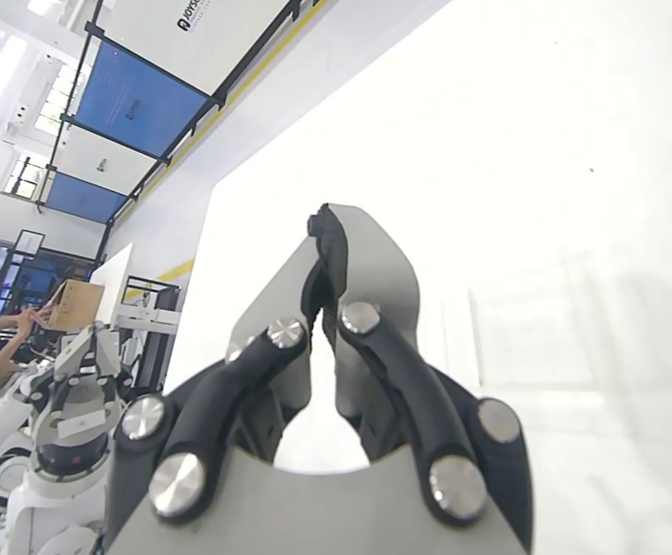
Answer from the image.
what is distance of the point at (x=54, y=412) to the camera
36.1 cm.
Can you tell how far the point at (x=204, y=118) is from the camera?
336.6 cm.
What's the 3D distance the point at (x=298, y=37) to the point at (x=253, y=107)?
62.8 cm.
From the camera's viewpoint, is the point at (x=253, y=107) closer in than the point at (x=298, y=37)?
Nope.
The point at (x=645, y=108) to the point at (x=20, y=527), how far?
67.7 cm.
